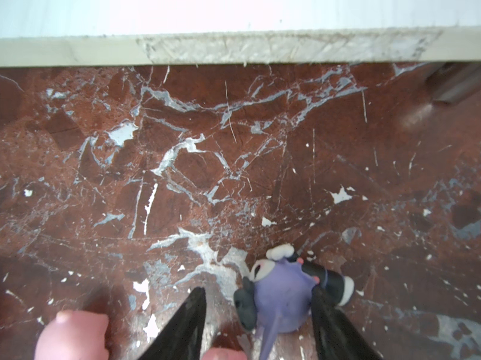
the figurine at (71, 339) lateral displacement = 10cm to the left.
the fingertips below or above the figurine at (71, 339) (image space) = Above.
